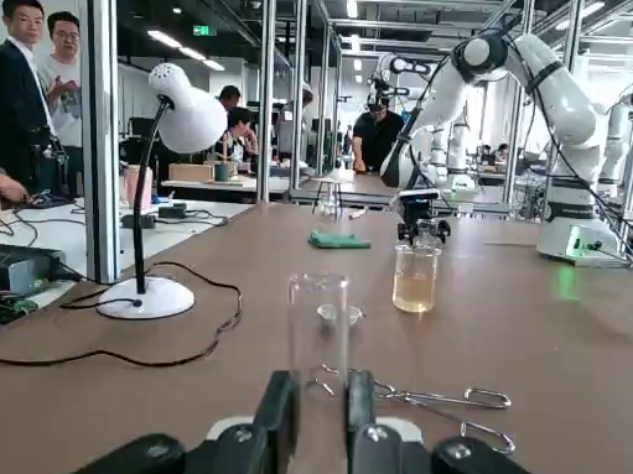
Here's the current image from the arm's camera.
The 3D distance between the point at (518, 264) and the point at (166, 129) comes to 85.3 cm.
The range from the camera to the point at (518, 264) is 114.4 cm.
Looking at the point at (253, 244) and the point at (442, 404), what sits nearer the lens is the point at (442, 404).
